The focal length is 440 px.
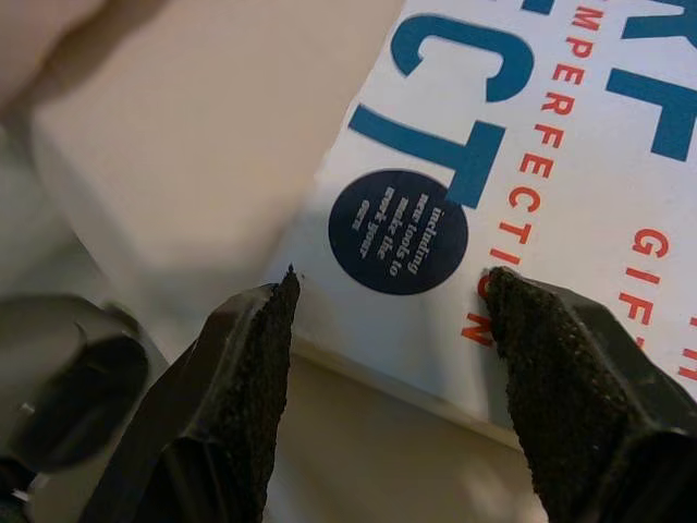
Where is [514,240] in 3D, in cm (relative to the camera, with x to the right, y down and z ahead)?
(4.0, -0.4, 11.0)

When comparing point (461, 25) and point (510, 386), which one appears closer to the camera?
point (510, 386)

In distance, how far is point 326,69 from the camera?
0.136 m

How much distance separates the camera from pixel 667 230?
4.27 inches

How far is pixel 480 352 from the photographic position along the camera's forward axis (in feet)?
0.334

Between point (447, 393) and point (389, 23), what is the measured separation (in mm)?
111

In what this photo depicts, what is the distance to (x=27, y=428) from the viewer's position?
29.1 cm

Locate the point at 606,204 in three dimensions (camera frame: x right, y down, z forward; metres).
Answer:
(0.064, -0.014, 0.112)

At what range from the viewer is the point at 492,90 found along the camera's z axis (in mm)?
126

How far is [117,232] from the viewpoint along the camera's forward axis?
0.136 m

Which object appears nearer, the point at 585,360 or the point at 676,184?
the point at 585,360

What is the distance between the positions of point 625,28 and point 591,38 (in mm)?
10

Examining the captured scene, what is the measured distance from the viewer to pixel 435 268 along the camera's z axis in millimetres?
109

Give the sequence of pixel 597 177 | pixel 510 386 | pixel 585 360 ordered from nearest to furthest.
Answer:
1. pixel 585 360
2. pixel 510 386
3. pixel 597 177

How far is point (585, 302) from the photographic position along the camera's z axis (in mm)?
77

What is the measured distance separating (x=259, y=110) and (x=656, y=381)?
12.1cm

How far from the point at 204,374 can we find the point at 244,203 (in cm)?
6.9

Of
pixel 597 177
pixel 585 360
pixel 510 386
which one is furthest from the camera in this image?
pixel 597 177

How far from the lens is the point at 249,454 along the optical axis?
0.068m

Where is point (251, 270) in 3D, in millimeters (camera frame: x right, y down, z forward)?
(-26, 3, 116)

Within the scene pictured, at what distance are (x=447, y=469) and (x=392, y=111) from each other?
0.306ft

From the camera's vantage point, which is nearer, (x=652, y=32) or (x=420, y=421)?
(x=420, y=421)

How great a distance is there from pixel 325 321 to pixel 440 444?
0.038 meters
